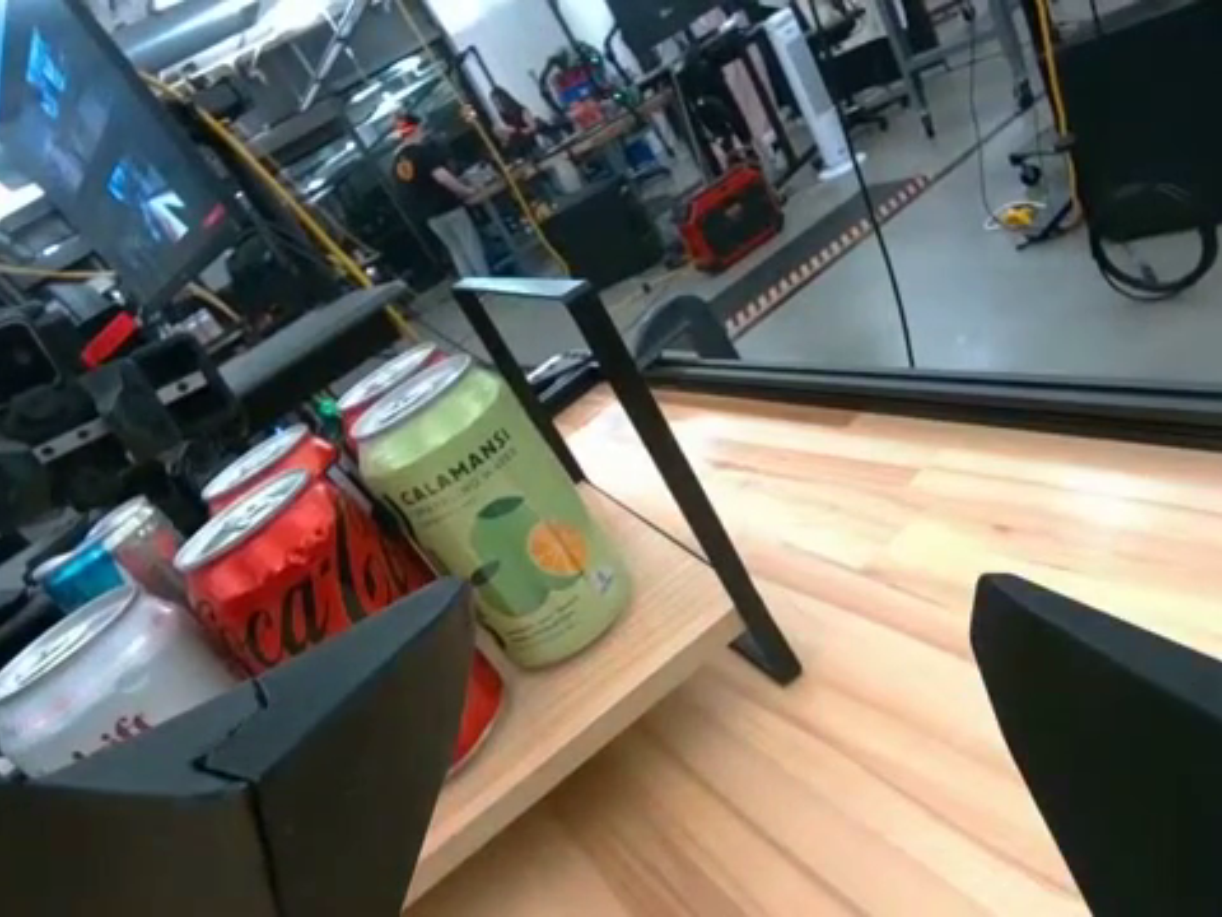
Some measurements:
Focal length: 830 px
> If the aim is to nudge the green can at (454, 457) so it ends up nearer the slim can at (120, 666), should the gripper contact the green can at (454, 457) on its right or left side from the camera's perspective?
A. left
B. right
B
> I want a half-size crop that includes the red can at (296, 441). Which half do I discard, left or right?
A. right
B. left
A
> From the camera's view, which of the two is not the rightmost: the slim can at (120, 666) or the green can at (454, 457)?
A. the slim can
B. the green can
A
